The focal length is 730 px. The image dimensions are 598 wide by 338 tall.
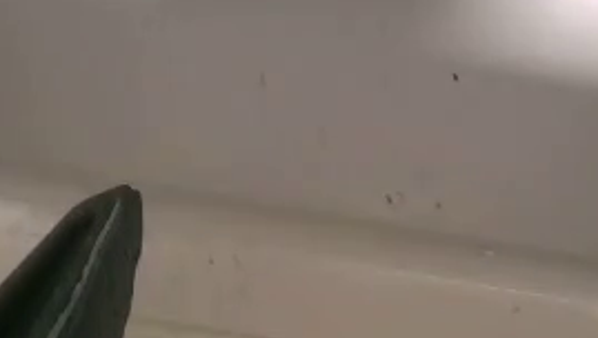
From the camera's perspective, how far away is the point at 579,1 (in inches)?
10.63

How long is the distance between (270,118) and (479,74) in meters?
0.081

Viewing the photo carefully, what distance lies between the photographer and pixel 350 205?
0.280m

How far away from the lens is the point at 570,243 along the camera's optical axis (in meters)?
0.275

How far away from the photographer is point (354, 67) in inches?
10.90

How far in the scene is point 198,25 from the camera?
278 mm

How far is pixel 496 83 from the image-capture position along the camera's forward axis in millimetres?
274

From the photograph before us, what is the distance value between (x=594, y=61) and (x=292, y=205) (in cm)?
12.8

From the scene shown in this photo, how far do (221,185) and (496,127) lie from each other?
107 mm

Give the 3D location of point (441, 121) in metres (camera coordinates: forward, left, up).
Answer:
(0.277, -0.055, 0.018)

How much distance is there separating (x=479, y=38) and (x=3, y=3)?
17.4cm

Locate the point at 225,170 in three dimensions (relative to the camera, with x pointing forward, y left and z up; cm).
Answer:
(28.1, 2.7, -0.1)

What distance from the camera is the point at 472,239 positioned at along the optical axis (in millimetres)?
276

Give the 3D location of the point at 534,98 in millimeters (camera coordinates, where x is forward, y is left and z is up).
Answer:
(274, -90, 27)

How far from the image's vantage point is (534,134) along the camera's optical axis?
0.902ft

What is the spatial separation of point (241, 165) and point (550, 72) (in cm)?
12.3

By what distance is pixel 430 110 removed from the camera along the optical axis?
27.7cm
